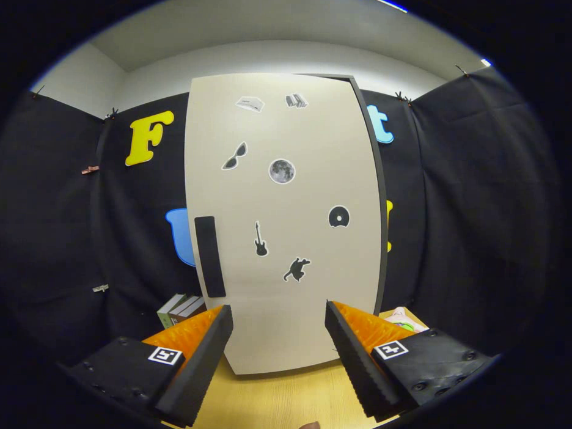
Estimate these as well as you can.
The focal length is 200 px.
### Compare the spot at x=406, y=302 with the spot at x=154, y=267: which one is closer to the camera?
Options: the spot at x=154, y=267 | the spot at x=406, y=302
the spot at x=154, y=267

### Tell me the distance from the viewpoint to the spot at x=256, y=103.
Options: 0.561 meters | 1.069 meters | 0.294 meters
0.294 meters

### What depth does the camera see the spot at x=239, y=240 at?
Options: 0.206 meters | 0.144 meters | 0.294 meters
0.294 meters

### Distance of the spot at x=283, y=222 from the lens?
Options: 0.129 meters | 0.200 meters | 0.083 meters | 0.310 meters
0.310 meters

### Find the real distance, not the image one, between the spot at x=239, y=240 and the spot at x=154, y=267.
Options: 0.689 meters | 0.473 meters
0.689 meters

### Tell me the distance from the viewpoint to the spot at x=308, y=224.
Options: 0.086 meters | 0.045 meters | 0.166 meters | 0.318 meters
0.318 meters

